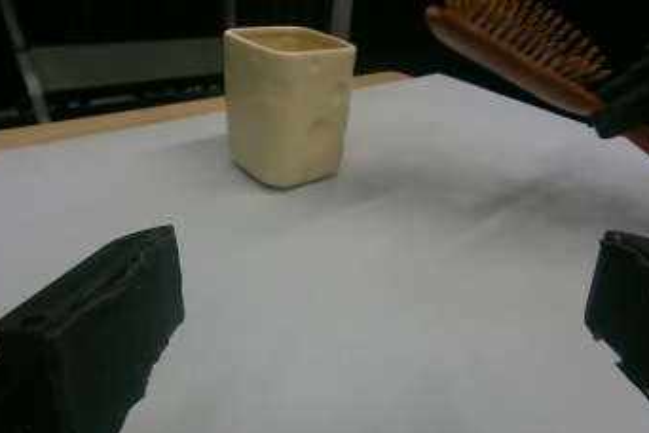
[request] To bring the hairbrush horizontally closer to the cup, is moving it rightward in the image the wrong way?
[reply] yes
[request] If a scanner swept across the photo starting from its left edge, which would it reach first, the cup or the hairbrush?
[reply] the cup
